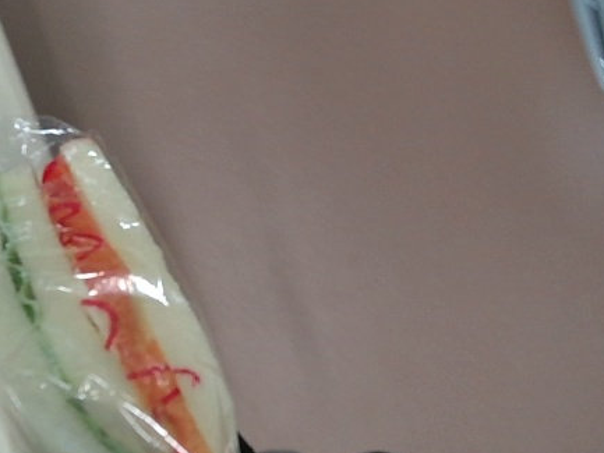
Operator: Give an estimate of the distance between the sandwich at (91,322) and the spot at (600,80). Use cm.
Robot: Around 38.2 cm.
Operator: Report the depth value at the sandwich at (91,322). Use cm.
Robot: Depth: 11.9 cm.
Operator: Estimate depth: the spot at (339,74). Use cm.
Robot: About 33.8 cm from the camera.
